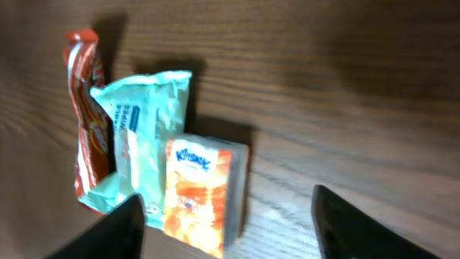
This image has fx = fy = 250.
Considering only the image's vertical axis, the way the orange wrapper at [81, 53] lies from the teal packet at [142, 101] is up.
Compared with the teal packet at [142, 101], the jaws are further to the right in the image.
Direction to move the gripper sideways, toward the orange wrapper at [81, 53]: left.
